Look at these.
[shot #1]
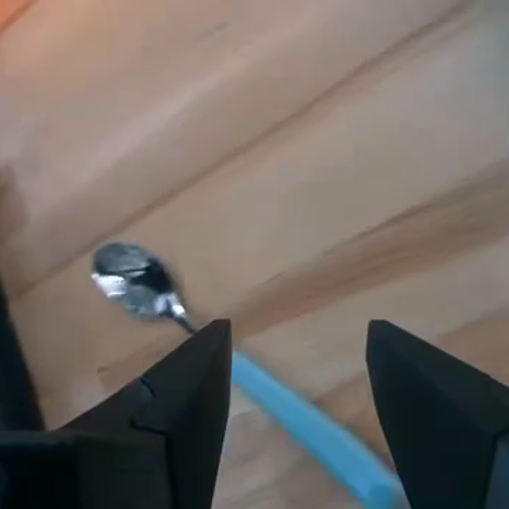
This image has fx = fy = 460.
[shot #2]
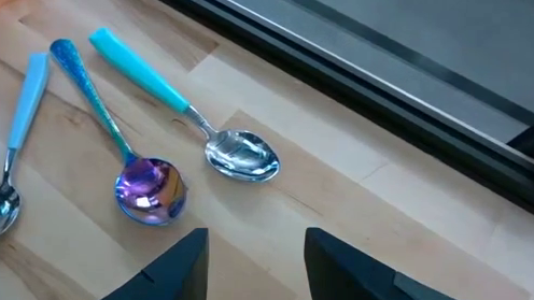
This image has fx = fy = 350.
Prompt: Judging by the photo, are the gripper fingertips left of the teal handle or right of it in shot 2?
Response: right

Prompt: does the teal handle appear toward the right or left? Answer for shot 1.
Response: right

